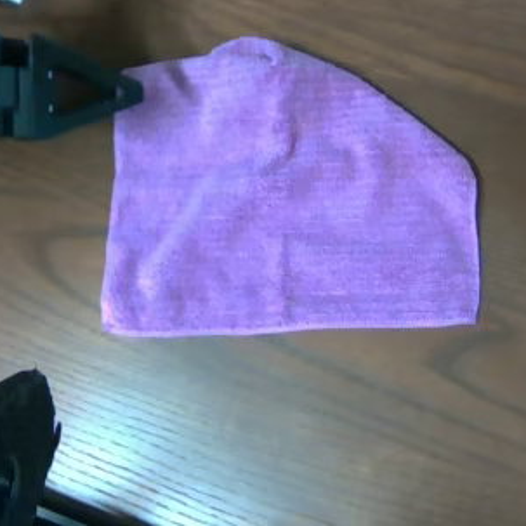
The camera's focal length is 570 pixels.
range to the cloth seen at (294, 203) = 0.442 meters
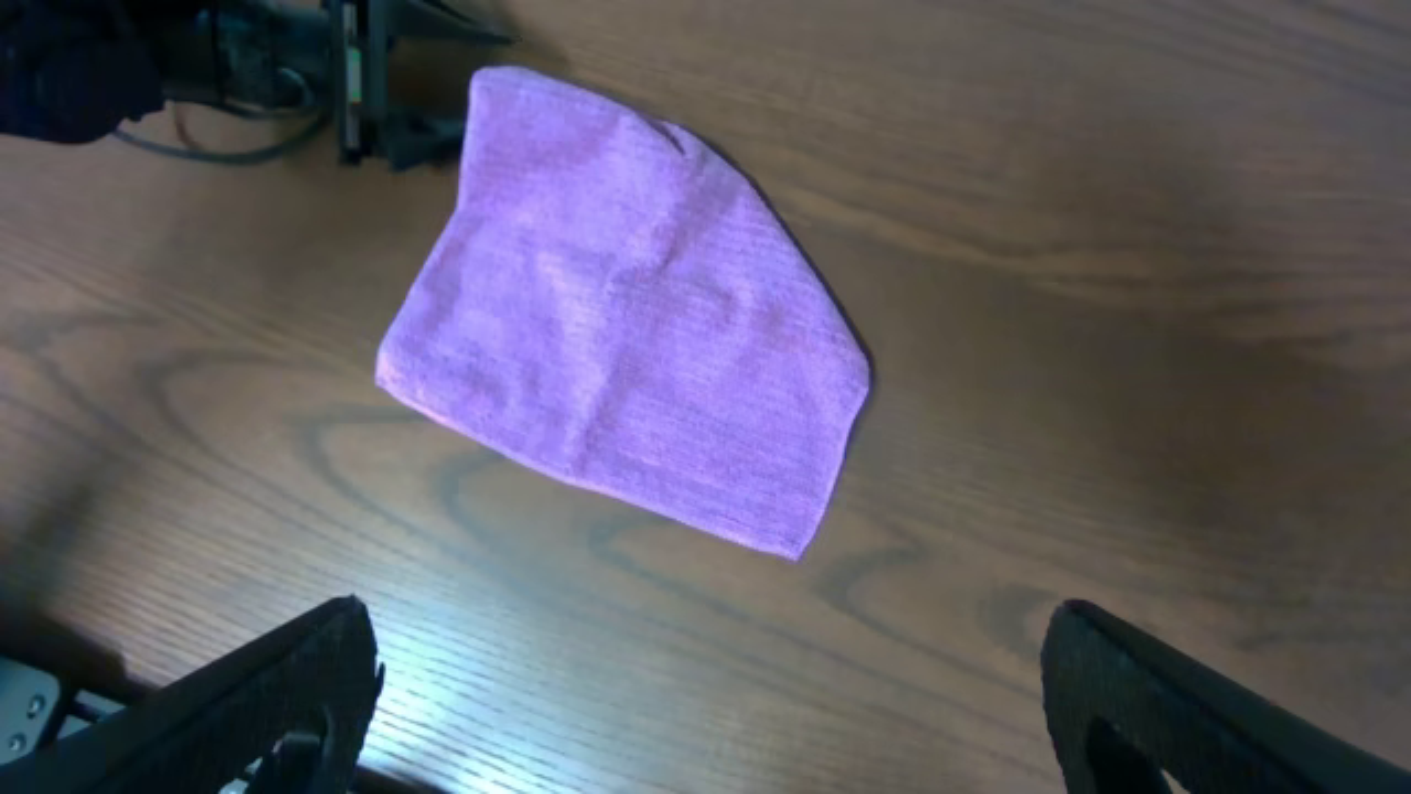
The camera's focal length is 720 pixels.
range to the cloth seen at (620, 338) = 0.435 meters
